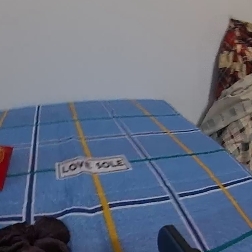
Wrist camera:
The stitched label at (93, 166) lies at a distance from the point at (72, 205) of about 2.9 inches.
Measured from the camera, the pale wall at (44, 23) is 16.1 inches away.
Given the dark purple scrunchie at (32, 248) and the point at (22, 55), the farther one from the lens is the point at (22, 55).
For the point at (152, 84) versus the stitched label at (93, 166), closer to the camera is the stitched label at (93, 166).
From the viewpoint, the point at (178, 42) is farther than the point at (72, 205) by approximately 13.3 inches.
